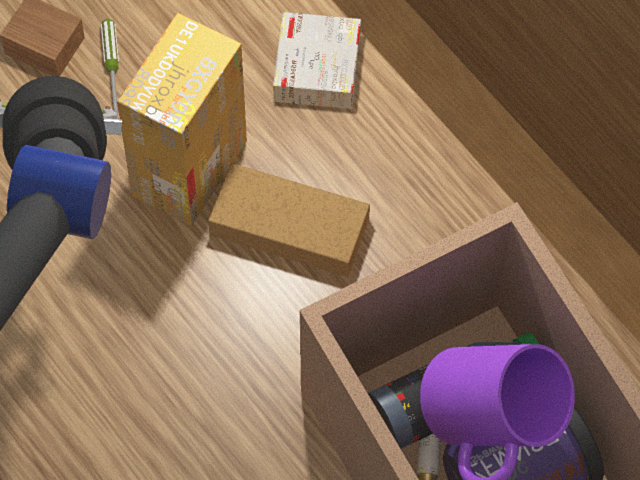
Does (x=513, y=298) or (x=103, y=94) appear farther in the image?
(x=103, y=94)

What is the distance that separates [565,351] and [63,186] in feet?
1.564

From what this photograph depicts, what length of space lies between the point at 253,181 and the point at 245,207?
26mm

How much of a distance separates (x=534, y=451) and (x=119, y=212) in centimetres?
44.6

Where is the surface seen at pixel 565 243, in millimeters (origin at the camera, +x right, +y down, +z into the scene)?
(297, 4, 2863)

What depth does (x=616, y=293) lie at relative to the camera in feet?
9.298

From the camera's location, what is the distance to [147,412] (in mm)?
2015

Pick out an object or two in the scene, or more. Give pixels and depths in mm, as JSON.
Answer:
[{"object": "screwdriver", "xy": [110, 54], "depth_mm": 2154}, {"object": "block", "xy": [42, 36], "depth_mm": 2137}]

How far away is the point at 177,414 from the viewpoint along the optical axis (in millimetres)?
2014

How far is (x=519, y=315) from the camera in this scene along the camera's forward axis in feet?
6.581

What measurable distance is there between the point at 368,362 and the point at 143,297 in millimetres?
209

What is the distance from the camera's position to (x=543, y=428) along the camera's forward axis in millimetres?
1859

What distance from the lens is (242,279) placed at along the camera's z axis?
2.069m

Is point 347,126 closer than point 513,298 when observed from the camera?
No

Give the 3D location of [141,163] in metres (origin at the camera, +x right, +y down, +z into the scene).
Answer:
(-0.153, -0.066, 2.031)

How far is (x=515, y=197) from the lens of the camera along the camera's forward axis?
2.890 meters

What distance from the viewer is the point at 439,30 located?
2974 mm

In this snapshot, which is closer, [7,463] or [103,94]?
[7,463]
